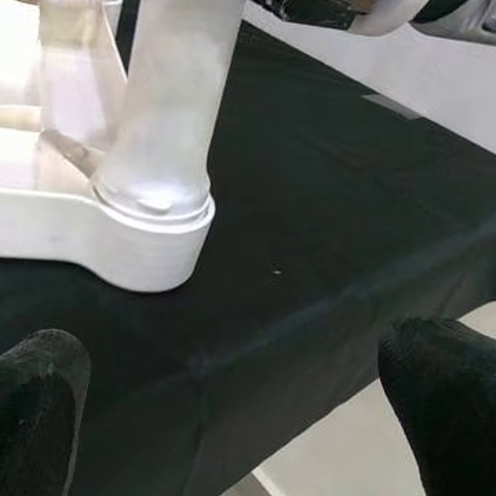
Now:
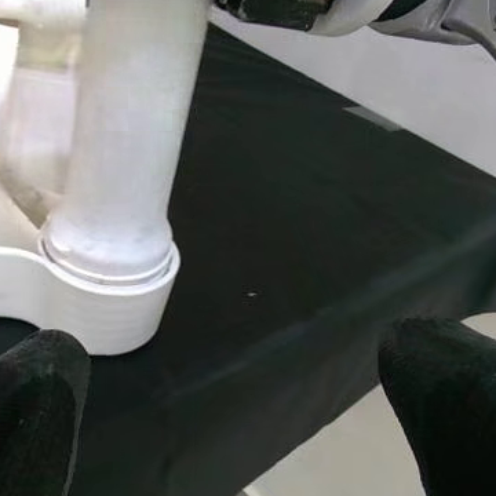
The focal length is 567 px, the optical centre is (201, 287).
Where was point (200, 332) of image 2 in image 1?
[229, 304]
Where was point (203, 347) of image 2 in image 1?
[232, 319]
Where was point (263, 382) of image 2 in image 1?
[290, 355]
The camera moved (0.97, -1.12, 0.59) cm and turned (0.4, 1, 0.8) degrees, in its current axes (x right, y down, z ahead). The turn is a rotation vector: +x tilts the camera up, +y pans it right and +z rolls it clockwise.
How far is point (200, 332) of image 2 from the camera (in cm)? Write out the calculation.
In image 1: (229, 304)
Lens distortion: small
With the camera's turn undone = (229, 304) rotated by (-0.4, -1, -0.8) degrees = (219, 308)
Disparity in y = 308 - 332 = -24 px
Pixels from centre = 308 - 287 = 21 px
Depth = (focal length * move down - pixels from centre * move ahead) / disparity = (567 * (-1.12) - 21 * 0.59) / (-24) = (-635.04 - 12.39) / (-24) = -647.43 / (-24) = 27.0 cm
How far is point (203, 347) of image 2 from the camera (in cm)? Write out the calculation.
In image 1: (232, 319)
Lens distortion: small
With the camera's turn undone = (232, 319) rotated by (-0.4, -1, -0.8) degrees = (223, 323)
Disparity in y = 323 - 347 = -24 px
Pixels from centre = 323 - 287 = 36 px
Depth = (focal length * move down - pixels from centre * move ahead) / disparity = (567 * (-1.12) - 36 * 0.59) / (-24) = (-635.04 - 21.24) / (-24) = -656.28 / (-24) = 27.3 cm
